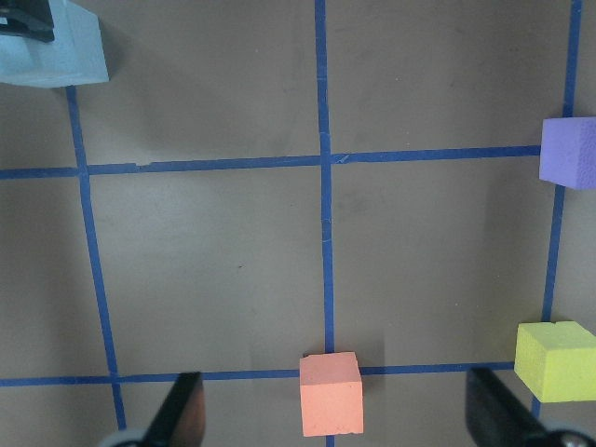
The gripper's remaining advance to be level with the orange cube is 26.7cm.
